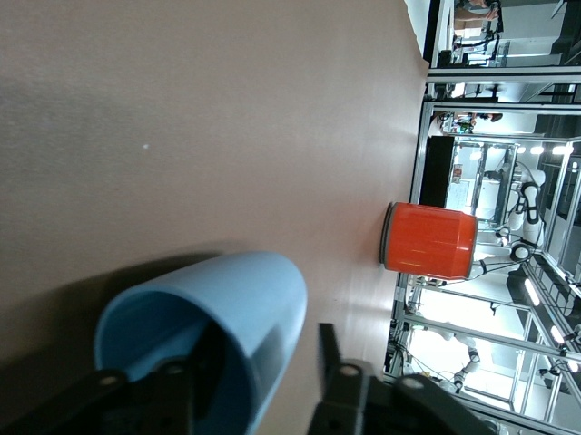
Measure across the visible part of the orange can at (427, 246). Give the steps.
Physical size ~ 16.5 cm
Edge pixels: (423, 275), (433, 206)
Apparent size = sqrt((433 - 423)**2 + (275 - 206)**2) = 70 px
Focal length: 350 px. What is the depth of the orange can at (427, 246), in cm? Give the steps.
Depth = focal length * physical size / apparent size = 350 * 16.5 / 70 = 82.5 cm
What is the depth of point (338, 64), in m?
0.39
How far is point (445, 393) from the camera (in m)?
0.10
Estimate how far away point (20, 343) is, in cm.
12.3
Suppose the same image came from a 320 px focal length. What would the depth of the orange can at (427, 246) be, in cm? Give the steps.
Depth = focal length * physical size / apparent size = 320 * 16.5 / 70 = 75.4 cm
